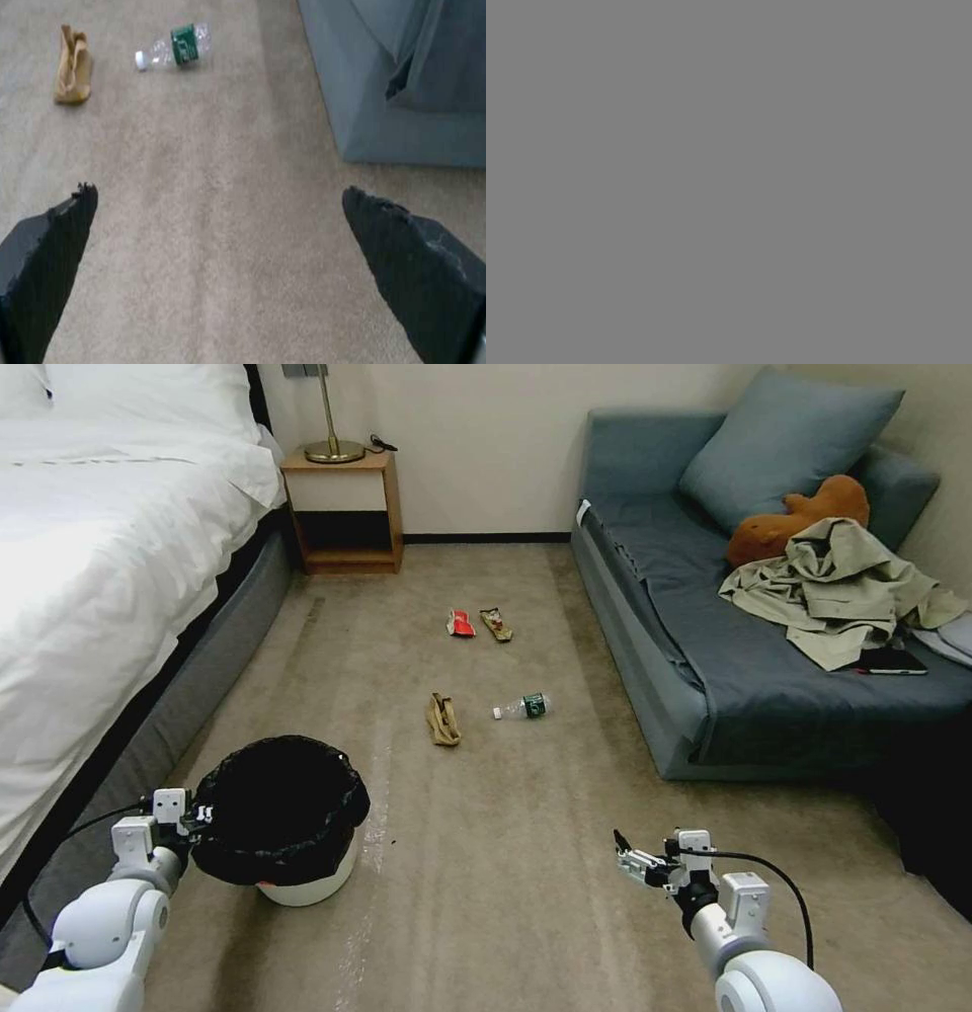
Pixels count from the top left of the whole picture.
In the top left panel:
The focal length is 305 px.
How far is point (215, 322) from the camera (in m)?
0.410
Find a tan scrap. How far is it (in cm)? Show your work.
Location: (73, 65)
Endpoints: (59, 63), (92, 66)
Apparent size = √((92 - 59)² + (66 - 63)²) = 33 px
Actual size ≈ 7.3 cm
Depth = focal length × actual size / apparent size = 305 × 7.3 / 33 = 67.5 cm
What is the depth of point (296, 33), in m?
0.793
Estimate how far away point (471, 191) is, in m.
0.500
